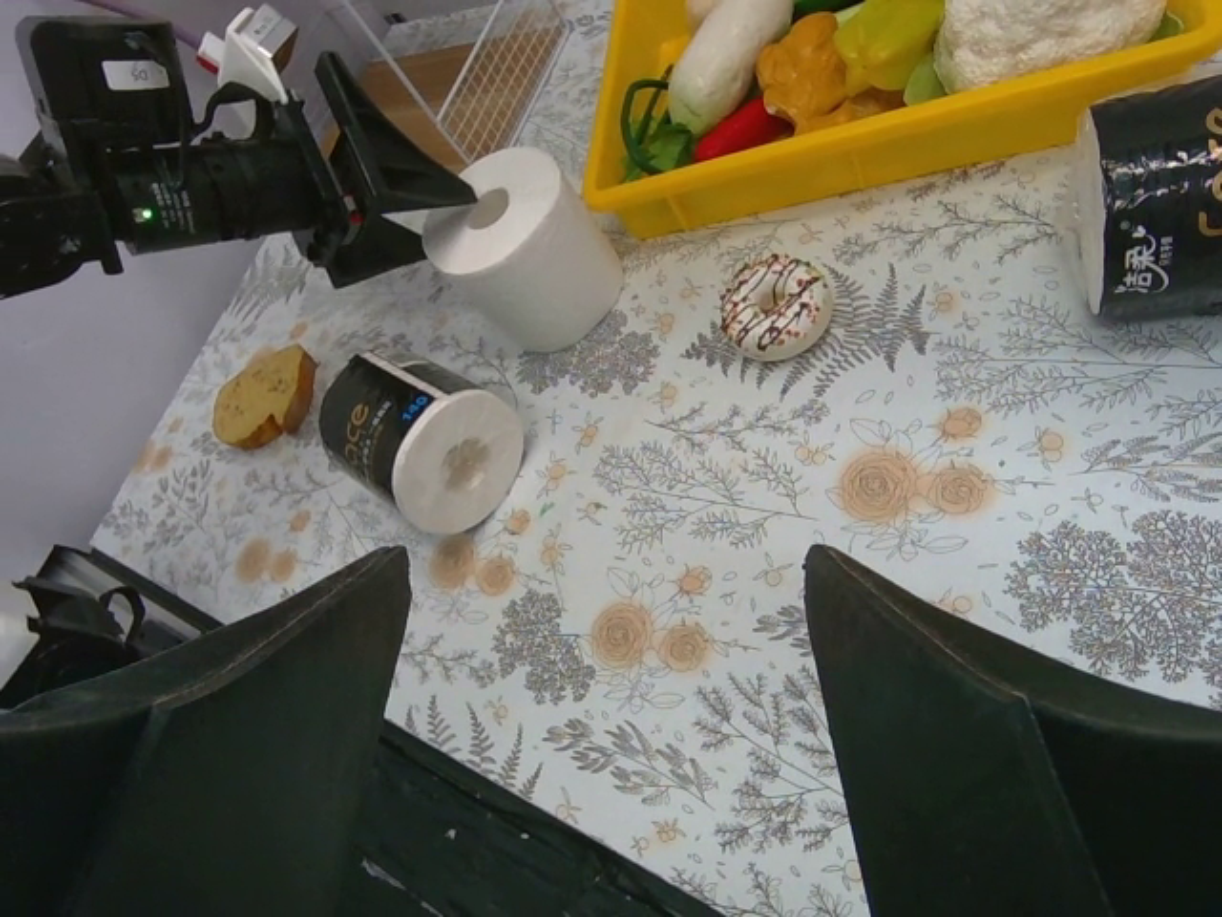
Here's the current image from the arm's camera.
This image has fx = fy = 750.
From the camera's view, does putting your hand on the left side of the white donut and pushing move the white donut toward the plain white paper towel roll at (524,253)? no
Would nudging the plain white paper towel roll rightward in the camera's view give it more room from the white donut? no
